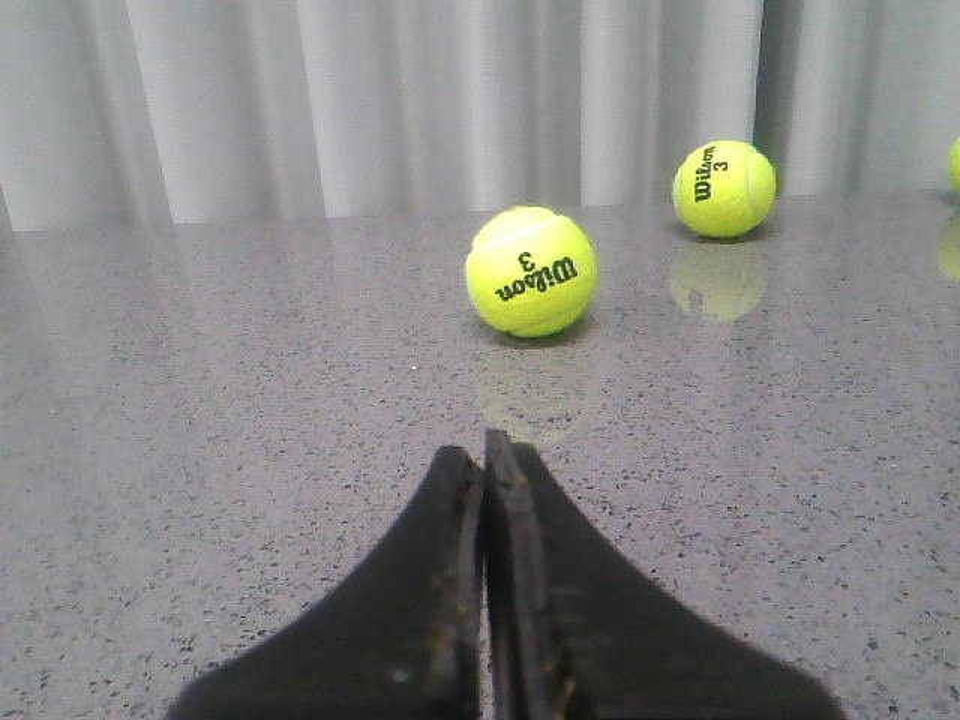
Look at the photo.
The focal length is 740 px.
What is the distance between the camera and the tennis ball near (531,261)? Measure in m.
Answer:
Estimated at 0.356 m.
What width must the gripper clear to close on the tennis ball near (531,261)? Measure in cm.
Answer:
About 6.4 cm across.
